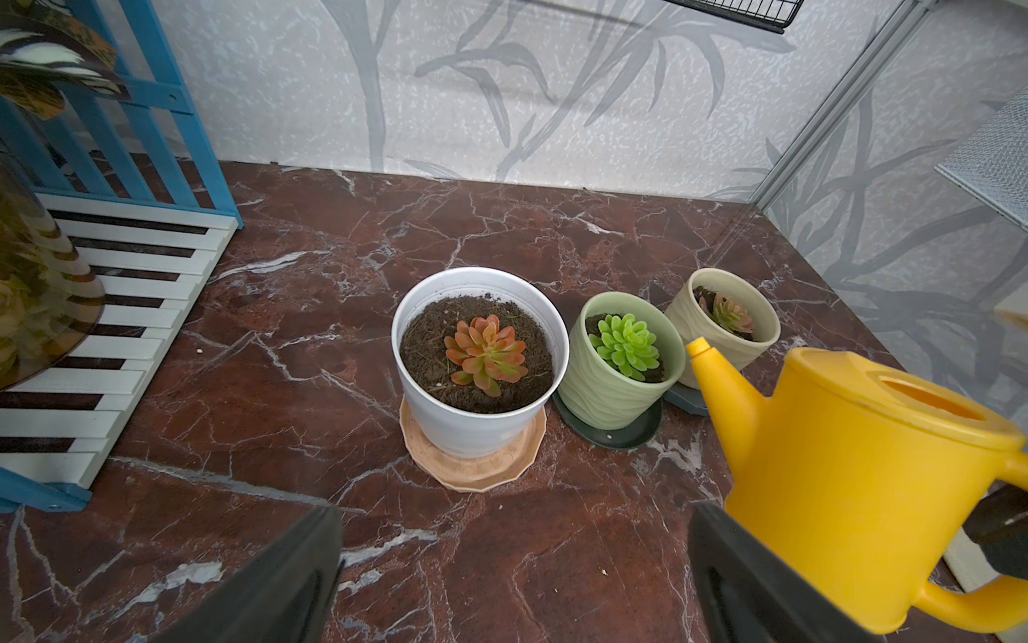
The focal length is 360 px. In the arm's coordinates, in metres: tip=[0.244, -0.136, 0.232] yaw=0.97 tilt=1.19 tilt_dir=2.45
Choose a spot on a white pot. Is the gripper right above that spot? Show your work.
White pot: at (469, 434)
Where the gripper would land: (440, 603)
Gap right in the image ≈ 0.000 m
Gap up in the image ≈ 0.079 m
Image right, in the arm's axes = (cos(yaw), sin(yaw)) = (cos(0.97), sin(0.97)) = (0.565, 0.825)
Image up, in the arm's axes = (-sin(yaw), cos(yaw)) = (-0.825, 0.565)
Move = gap right · image right + gap up · image up = 0.000 · (0.565, 0.825) + 0.079 · (-0.825, 0.565) = (-0.065, 0.045) m
Target = tip + move = (0.244, -0.136) + (-0.065, 0.045) = (0.179, -0.091) m
Length of the move = √((-0.065)² + 0.045²) = 0.079 m
Lined up (within 0.02 m)? 0.079 ≥ 0.02, so no
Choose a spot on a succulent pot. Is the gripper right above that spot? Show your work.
Succulent pot: at (601, 396)
Where the gripper would land: (440, 603)
Gap right in the image ≈ 0.122 m
Gap up in the image ≈ 0.139 m
Image right, in the arm's axes = (cos(yaw), sin(yaw)) = (cos(0.97), sin(0.97)) = (0.565, 0.825)
Image up, in the arm's axes = (-sin(yaw), cos(yaw)) = (-0.825, 0.565)
Move = gap right · image right + gap up · image up = 0.122 · (0.565, 0.825) + 0.139 · (-0.825, 0.565) = (-0.046, 0.179) m
Target = tip + move = (0.244, -0.136) + (-0.046, 0.179) = (0.198, 0.043) m
Length of the move = √((-0.046)² + 0.179²) = 0.185 m
Lined up (within 0.02 m)? 0.185 ≥ 0.02, so no
